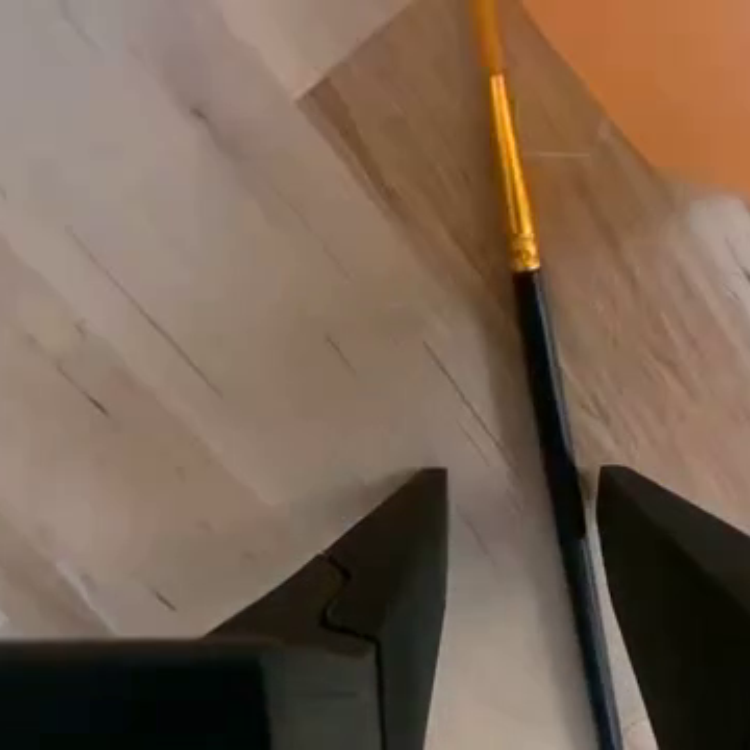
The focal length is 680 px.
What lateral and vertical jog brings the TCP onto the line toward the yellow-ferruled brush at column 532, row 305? left 0.1 cm / up 3.1 cm
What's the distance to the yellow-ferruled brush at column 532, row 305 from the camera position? 9.9 cm
